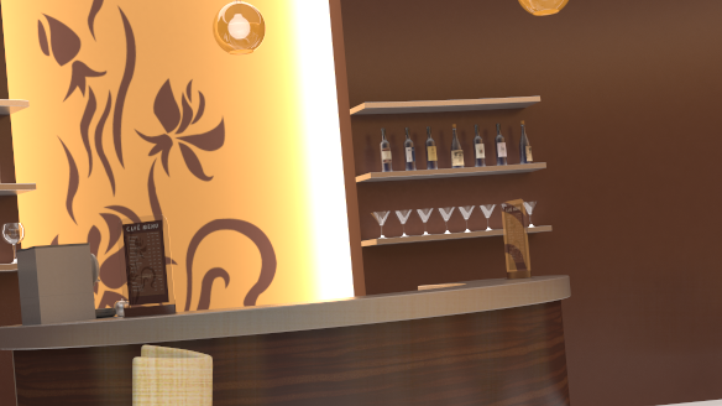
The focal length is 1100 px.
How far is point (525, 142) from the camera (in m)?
7.39
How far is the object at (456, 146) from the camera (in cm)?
730.7
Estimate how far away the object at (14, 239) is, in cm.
590.5
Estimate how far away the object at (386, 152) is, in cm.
712.1
